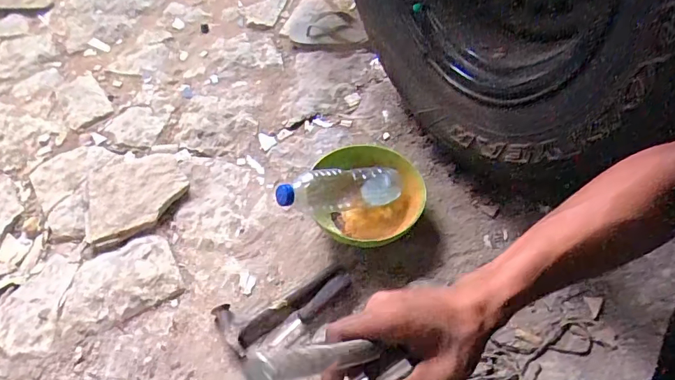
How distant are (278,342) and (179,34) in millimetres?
851

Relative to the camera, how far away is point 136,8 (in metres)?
1.211

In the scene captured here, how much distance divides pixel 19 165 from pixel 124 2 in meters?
0.528

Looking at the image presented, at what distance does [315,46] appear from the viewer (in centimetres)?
105.7

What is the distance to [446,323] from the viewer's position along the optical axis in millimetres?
307

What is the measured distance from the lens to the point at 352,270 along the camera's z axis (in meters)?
0.712

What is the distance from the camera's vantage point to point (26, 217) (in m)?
0.872

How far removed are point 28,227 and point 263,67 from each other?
1.864 feet

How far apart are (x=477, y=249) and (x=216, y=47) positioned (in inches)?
30.26

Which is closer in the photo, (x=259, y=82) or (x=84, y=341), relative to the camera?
(x=84, y=341)

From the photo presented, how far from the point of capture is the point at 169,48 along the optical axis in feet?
3.706

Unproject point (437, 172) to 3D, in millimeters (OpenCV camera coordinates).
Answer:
(178, -31, 832)

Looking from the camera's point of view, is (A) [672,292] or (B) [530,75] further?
(A) [672,292]

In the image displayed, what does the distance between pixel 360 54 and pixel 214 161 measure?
41.5 cm

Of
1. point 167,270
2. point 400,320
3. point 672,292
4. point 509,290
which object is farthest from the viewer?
point 167,270

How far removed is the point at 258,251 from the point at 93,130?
48.2cm

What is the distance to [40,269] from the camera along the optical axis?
82.6cm

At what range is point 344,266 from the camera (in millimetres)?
718

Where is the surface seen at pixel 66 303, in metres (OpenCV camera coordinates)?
(-0.426, 0.178, 0.730)

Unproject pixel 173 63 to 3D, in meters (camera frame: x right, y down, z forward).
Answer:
(-0.391, -0.302, 1.108)

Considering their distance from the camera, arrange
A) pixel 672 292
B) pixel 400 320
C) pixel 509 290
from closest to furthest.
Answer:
pixel 400 320 < pixel 509 290 < pixel 672 292

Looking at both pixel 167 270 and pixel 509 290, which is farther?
pixel 167 270

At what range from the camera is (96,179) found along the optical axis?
88.6 centimetres
